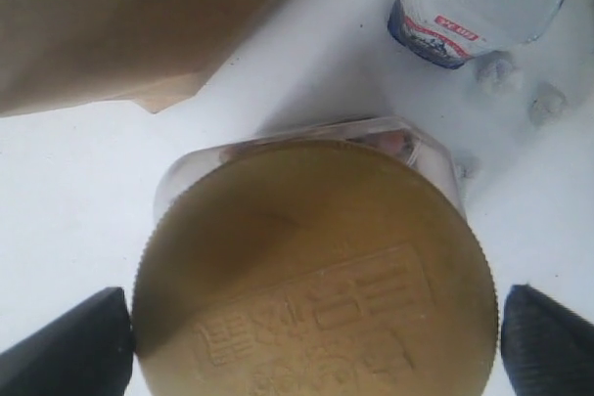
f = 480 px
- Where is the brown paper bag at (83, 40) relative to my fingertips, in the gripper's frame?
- Left 6.5 centimetres, up 6.4 centimetres, forward 4.0 centimetres
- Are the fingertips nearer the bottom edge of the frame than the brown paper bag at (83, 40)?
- Yes
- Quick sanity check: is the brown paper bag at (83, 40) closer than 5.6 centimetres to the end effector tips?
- No
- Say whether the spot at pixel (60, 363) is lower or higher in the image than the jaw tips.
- Lower
